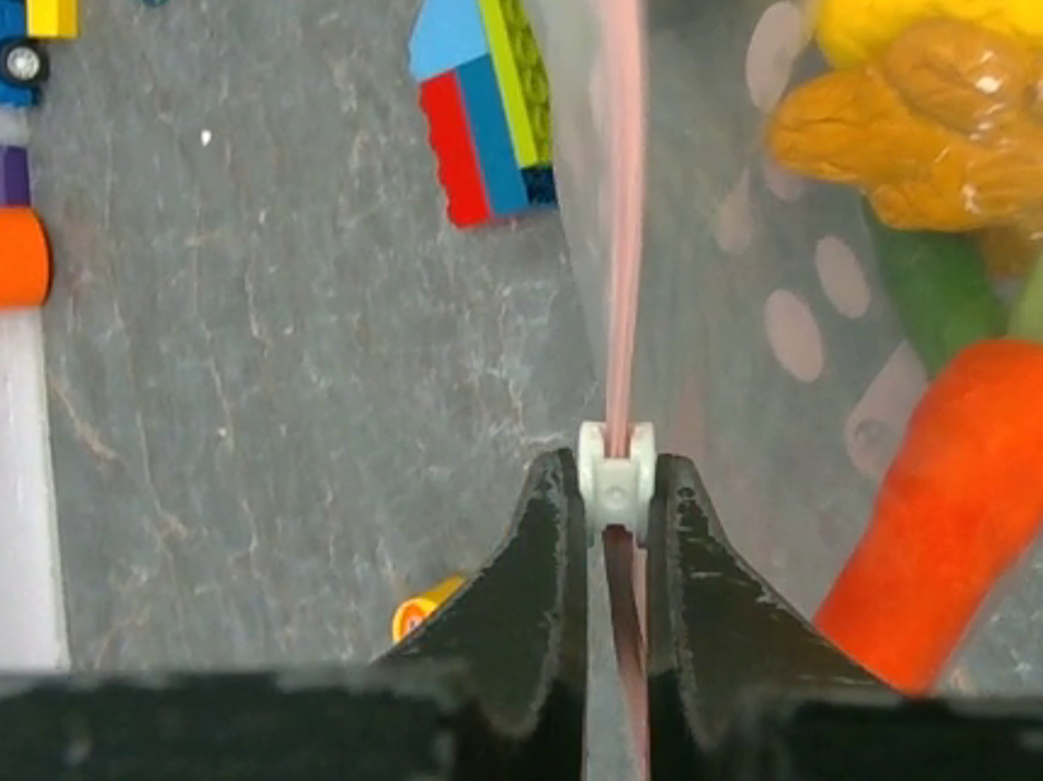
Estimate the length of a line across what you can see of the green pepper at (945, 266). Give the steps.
Actual size ≈ 2.7 cm
Opposite edges: (889, 293), (979, 251)
Size in the image = √((979 − 889)² + (293 − 251)²) = 99 px
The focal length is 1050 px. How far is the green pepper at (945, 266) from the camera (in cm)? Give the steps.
Depth = focal length × actual size ÷ size in the image = 1050 × 2.7 ÷ 99 = 28.6 cm
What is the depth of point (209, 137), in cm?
54.2
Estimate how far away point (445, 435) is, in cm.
50.0
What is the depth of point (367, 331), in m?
0.512
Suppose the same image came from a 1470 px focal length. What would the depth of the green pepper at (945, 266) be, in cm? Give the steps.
Depth = focal length × actual size ÷ size in the image = 1470 × 2.7 ÷ 99 = 40.1 cm
